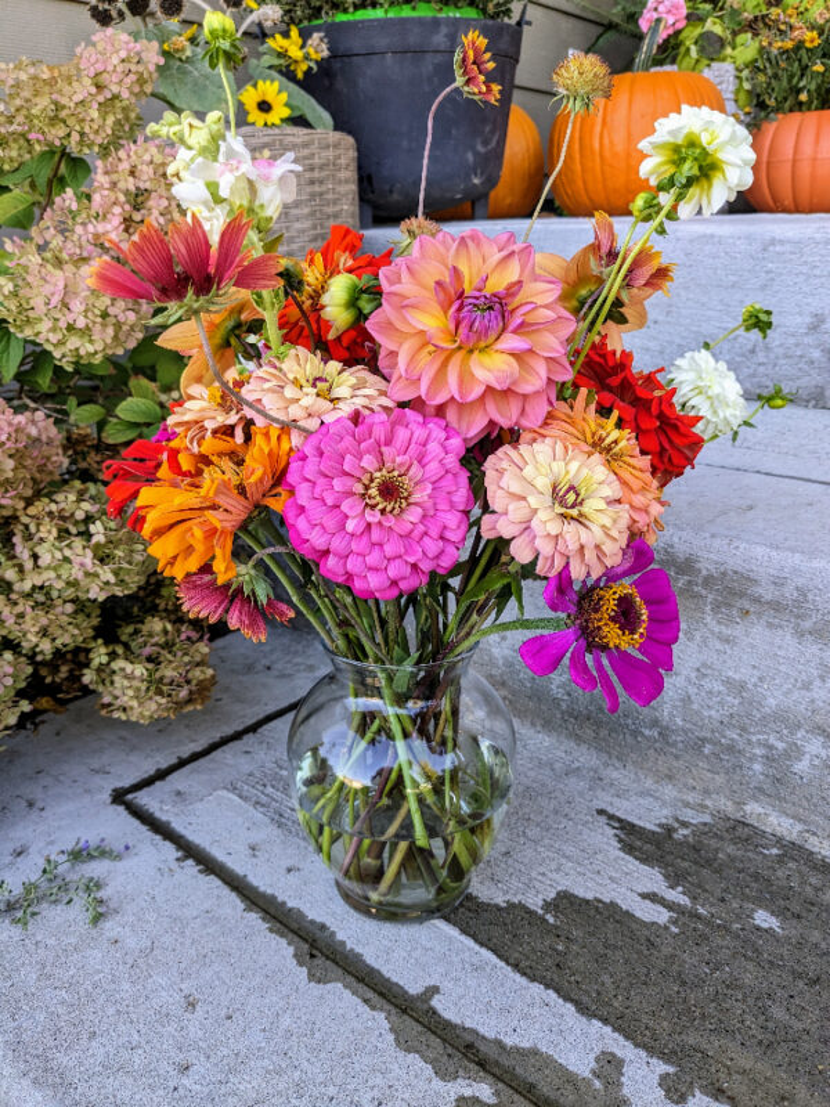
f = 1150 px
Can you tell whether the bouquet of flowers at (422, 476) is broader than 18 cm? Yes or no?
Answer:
yes
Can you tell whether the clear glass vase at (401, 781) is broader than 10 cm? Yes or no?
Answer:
yes
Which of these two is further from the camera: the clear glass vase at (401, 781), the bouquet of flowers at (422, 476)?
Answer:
the clear glass vase
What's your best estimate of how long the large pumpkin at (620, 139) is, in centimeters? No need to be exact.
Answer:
around 29 cm
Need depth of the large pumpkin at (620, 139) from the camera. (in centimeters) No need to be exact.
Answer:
around 170 cm
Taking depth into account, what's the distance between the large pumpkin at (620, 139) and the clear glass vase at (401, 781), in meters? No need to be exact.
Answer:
around 1.21 m
